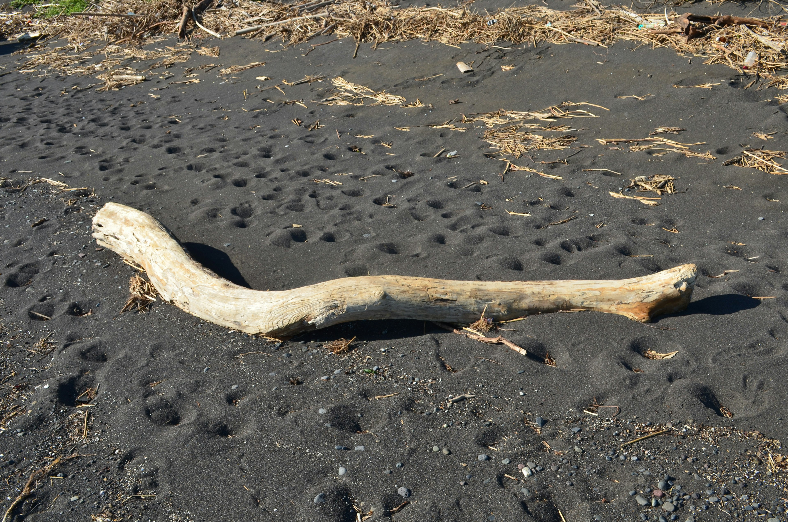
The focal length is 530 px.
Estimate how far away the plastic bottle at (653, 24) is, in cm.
659.8
